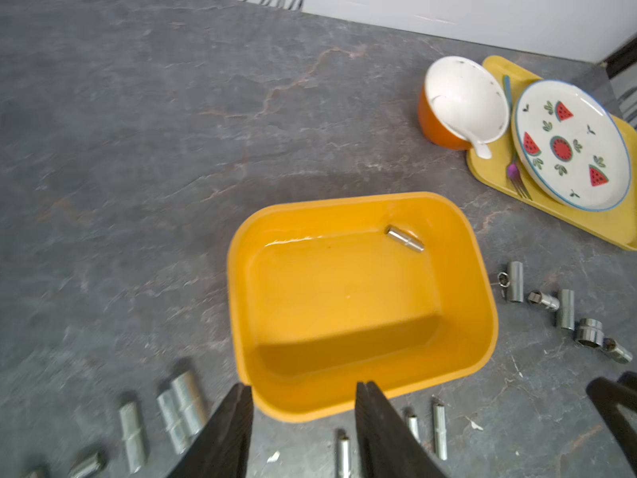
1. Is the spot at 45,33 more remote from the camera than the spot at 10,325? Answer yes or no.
Yes.
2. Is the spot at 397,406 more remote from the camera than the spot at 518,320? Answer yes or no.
No.
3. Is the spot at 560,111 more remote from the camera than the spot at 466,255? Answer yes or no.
Yes.
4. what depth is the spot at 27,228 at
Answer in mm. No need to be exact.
238 mm.
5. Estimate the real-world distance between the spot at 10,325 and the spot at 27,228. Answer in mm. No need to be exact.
83 mm.
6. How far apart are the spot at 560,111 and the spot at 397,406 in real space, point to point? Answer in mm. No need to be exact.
497 mm.
